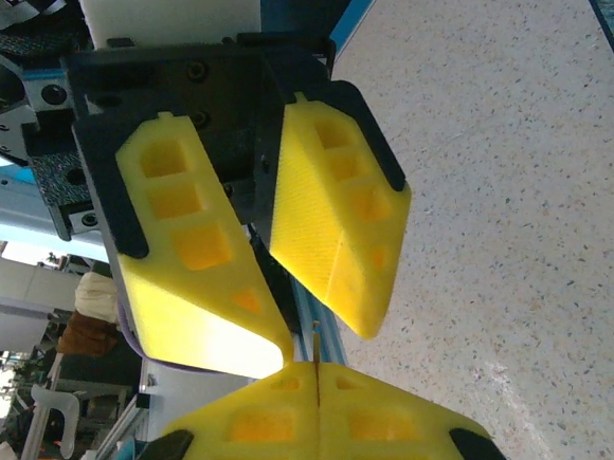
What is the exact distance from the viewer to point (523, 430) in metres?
0.230

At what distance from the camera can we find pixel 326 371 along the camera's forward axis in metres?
0.084

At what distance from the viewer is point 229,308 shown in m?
0.082

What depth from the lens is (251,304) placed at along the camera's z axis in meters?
0.084

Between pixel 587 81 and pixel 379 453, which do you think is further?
pixel 587 81

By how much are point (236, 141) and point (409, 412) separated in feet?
0.332

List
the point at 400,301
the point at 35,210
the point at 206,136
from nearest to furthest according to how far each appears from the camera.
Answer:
1. the point at 206,136
2. the point at 400,301
3. the point at 35,210

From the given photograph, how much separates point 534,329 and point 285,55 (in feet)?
0.708

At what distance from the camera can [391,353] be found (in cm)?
33.2

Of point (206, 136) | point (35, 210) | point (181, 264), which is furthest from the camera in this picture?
point (35, 210)

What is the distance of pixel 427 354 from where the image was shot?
302 millimetres

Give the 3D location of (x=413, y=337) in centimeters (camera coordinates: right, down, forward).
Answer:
(8.2, 8.3, 31.8)

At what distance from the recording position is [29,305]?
5.683 m

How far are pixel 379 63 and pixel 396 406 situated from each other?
0.479 meters

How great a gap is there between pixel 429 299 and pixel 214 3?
0.849ft

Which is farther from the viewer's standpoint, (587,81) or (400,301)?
(400,301)

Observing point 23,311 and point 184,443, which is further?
point 23,311

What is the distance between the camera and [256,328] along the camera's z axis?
82mm

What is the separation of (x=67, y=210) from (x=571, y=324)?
25.0 centimetres

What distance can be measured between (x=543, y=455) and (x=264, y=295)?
0.715ft

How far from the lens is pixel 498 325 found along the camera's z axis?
0.863 ft

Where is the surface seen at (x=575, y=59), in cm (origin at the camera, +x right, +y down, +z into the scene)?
(18.1, -11.5, 27.3)

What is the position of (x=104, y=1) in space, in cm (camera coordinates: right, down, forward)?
(-5.5, -6.2, 11.1)
